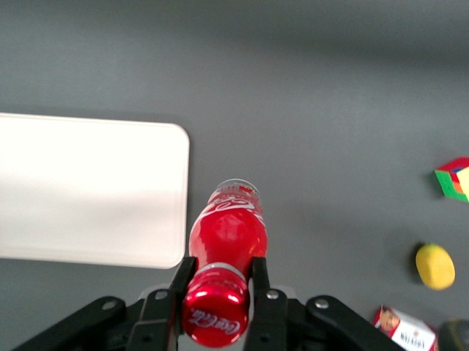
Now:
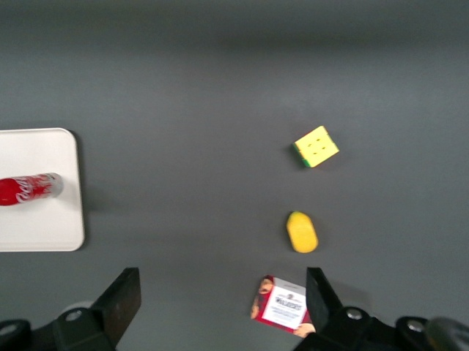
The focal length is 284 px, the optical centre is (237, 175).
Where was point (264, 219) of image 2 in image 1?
[390, 247]
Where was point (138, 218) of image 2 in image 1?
hidden
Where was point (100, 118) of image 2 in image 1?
[220, 118]
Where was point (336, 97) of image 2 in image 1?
out of view
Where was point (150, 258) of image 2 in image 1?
hidden
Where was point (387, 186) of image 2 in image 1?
out of view
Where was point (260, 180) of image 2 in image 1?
[393, 206]
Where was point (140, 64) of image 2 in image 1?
[277, 61]
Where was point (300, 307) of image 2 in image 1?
[424, 346]
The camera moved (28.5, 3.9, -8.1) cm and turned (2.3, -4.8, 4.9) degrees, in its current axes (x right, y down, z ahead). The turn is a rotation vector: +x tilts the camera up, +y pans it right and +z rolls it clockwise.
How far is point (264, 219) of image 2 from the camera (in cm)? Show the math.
In image 1: (390, 247)
Lens distortion: small
Corrected for the turn = (390, 247) rotated by (-2.3, 4.8, -4.9) degrees = (431, 248)
Disparity in x = 431 - 264 = 167 px
Pixels from centre = 431 - 237 = 194 px
Depth = (focal length * move right - pixels from centre * move ahead) / disparity = (284 * 28.5 - 194 * (-8.1)) / 167 = (8094 - (-1571.4)) / 167 = 9665.4 / 167 = 57.9 cm
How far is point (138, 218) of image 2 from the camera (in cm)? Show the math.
In image 1: hidden, so can't triangulate
Depth by eye ~ 58.7 cm
